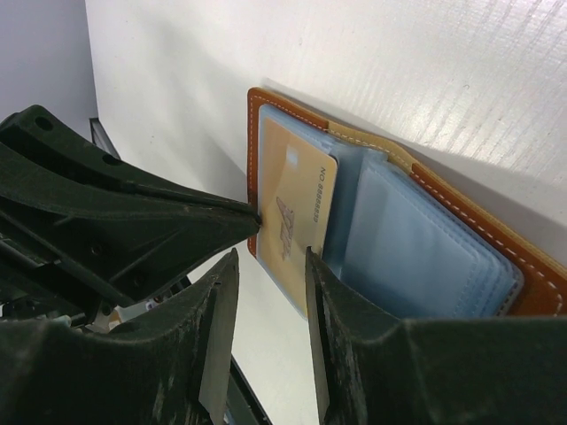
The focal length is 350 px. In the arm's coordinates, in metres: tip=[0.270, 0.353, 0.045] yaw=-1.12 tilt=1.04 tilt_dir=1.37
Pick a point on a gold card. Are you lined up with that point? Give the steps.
Gold card: pixel (297, 204)
Where the gripper would land if it went straight down: (301, 250)
Offset right in the picture ≈ -0.002 m
Offset up in the picture ≈ 0.022 m
Picture right, in the arm's axes = (cos(yaw), sin(yaw)) = (cos(-1.12), sin(-1.12)) = (0.436, -0.900)
Picture up, in the arm's axes = (-sin(yaw), cos(yaw)) = (0.900, 0.436)
Move = offset right × picture right + offset up × picture up = -0.002 × (0.436, -0.900) + 0.022 × (0.900, 0.436) = (0.019, 0.011) m
Target = tip + move = (0.270, 0.353) + (0.019, 0.011) = (0.289, 0.364) m
Length of the move = √(0.019² + 0.011²) = 0.022 m
Lined up (within 0.02 m)? 0.022 ≥ 0.02, so no
